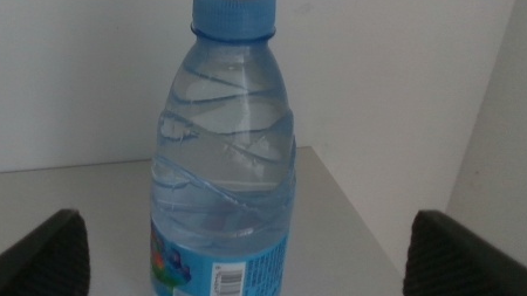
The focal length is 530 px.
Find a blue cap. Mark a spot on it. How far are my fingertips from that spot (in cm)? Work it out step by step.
Where the fingertips would meet: pixel (250, 244), depth ≈ 11.9 cm
Blue cap: pixel (235, 8), depth ≈ 19.4 cm
Forward = object depth - fingertip depth = 19.4 - 11.9 = 7.5 cm
Right of the fingertips ≈ -0.1 cm
Down from the fingertips ≈ -6.6 cm
Total distance = sqrt(forward^2 + right^2 + down^2) = sqrt(7.5^2 + (-0.1)^2 + (-6.6)^2) = 10.0 cm
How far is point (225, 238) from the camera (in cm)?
21.8
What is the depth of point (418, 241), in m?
0.111
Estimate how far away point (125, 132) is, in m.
0.367
